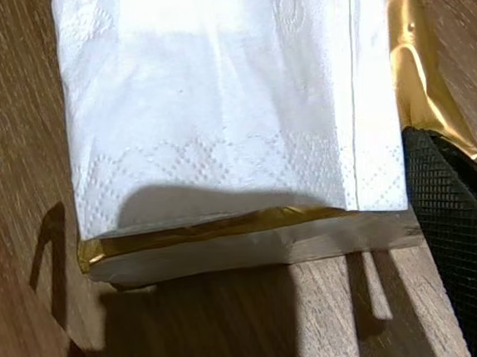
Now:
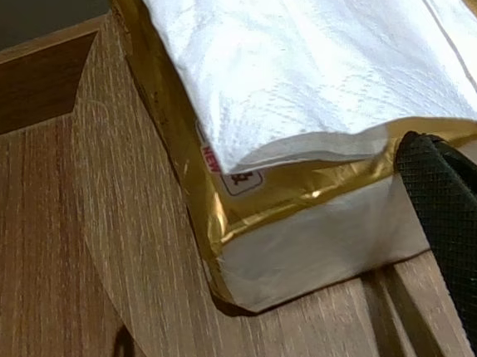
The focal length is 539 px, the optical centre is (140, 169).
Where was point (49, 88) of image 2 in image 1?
out of view
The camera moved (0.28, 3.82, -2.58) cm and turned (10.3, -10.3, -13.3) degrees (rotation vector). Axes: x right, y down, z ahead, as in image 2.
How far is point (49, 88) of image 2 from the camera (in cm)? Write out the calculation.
Match in image 1: out of view, so can't triangulate
Estimated depth ≈ 37.7 cm
